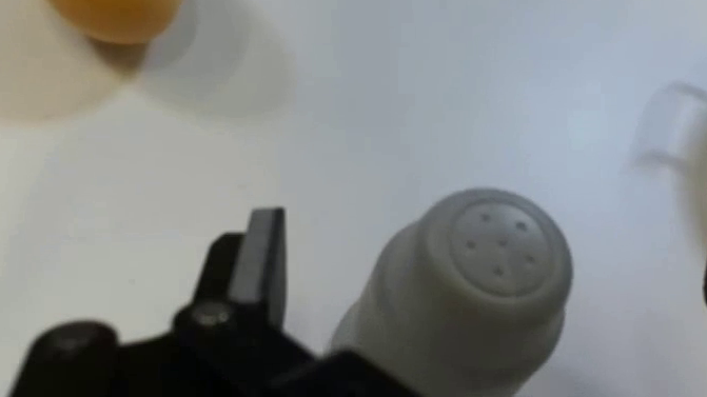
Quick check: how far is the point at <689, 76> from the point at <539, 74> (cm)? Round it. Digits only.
5
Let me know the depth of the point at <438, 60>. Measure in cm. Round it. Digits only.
25
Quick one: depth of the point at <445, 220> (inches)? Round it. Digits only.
5
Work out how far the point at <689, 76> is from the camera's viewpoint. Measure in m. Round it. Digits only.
0.26
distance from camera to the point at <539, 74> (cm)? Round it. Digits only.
25
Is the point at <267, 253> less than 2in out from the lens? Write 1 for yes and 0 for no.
0
